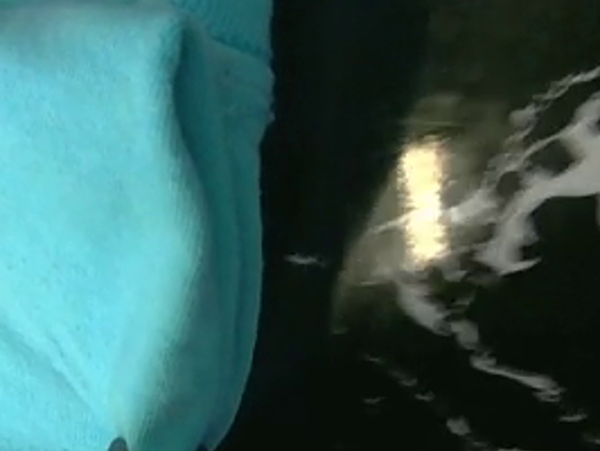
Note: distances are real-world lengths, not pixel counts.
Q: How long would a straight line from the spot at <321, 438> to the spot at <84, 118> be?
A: It's about 5.8 centimeters.
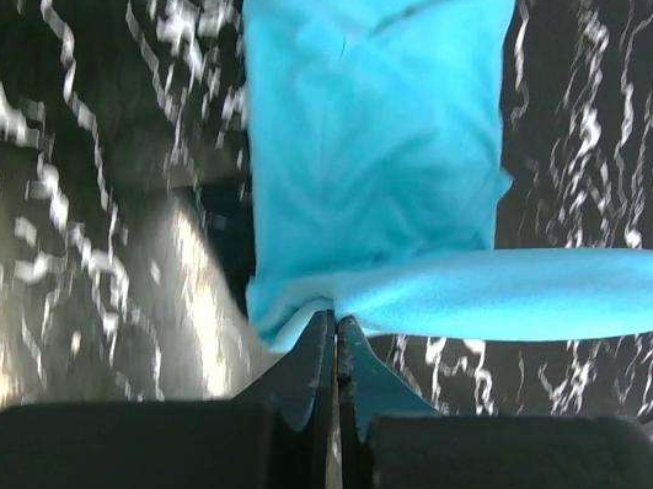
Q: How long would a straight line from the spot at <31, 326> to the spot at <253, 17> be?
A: It's about 21.3 centimeters.
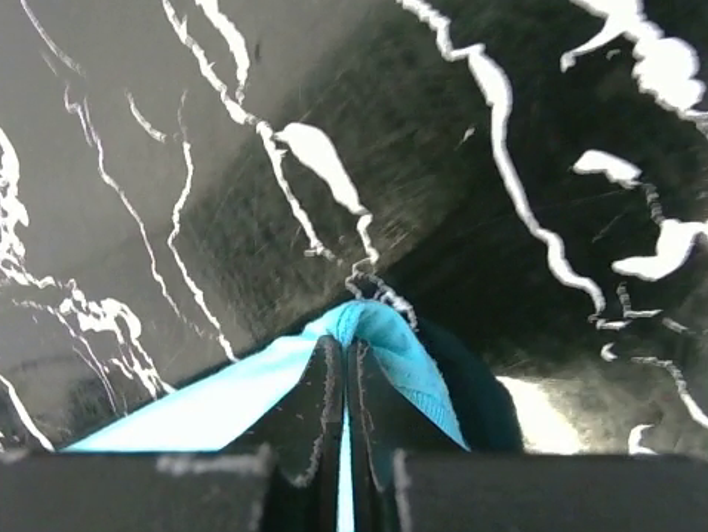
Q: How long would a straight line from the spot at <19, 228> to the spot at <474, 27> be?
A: It's about 17.2 centimeters.
